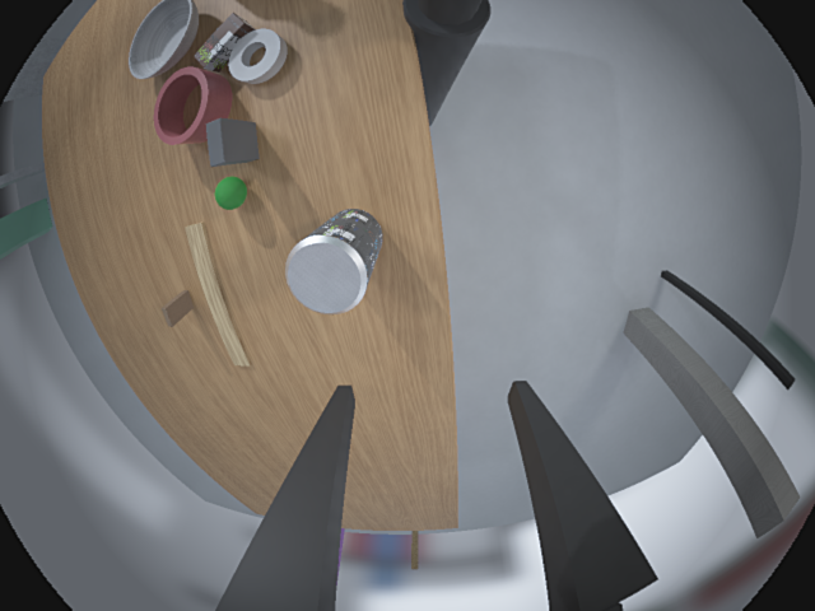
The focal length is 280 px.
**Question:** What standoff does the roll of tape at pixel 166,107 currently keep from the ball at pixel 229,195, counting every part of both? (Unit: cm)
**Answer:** Around 6.4 centimeters.

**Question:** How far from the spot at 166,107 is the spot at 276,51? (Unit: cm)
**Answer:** Around 15.6 centimeters.

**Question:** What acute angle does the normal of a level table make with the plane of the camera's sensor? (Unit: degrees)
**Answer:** Around 61°.

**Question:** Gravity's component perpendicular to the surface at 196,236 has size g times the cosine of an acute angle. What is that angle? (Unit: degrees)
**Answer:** Around 1°.

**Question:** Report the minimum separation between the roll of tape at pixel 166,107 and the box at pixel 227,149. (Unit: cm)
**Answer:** Around 2.7 centimeters.

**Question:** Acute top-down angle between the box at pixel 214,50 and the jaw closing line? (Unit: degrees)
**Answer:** Around 37°.

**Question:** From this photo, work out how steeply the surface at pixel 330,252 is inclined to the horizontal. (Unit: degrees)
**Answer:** Around 0°.

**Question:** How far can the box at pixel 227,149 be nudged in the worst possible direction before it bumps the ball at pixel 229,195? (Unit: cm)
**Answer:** Around 1.6 centimeters.

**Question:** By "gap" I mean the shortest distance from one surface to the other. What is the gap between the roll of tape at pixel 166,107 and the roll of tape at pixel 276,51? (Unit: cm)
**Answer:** Around 1.6 centimeters.

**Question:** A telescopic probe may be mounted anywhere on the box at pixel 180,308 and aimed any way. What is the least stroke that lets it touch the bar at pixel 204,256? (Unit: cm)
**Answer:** Around 4.0 centimeters.

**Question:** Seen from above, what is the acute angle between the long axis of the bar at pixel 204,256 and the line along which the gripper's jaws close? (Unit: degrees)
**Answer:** Around 87°.

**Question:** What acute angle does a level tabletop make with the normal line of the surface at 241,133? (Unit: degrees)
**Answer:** Around 0°.

